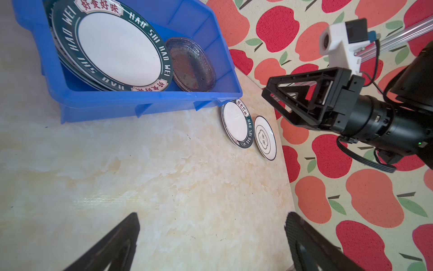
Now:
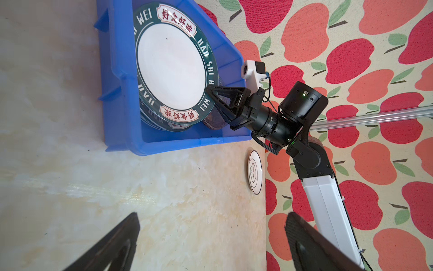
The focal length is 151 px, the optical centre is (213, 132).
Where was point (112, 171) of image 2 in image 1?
[79, 145]
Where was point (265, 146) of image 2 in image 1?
moved
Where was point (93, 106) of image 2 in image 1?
[44, 85]
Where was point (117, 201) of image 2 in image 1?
[91, 174]
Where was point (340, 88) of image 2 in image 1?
[344, 14]
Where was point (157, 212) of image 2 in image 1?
[144, 183]
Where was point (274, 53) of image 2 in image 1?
out of view
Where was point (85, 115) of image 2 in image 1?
[35, 94]
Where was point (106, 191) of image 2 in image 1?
[76, 165]
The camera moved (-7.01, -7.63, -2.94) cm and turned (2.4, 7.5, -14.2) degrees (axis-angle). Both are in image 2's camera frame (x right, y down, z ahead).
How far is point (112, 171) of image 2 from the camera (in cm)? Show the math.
In image 1: (79, 145)
Lens distortion: small
With the camera's turn undone = (79, 145) rotated by (-2.4, -7.5, 14.2) degrees = (39, 113)
Disparity in x = 39 - 112 = -73 px
Pixels from centre = 39 - 213 = -174 px
Depth = (focal length * move right - pixels from centre * move ahead) / disparity = (151 * (-7.01) - (-174) * (-2.94)) / (-73) = (-1058.51 - 511.56) / (-73) = -1570.07 / (-73) = 21.5 cm
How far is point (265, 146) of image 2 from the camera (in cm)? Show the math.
In image 1: it moved, so can't triangulate
Estimated depth: about 33.7 cm
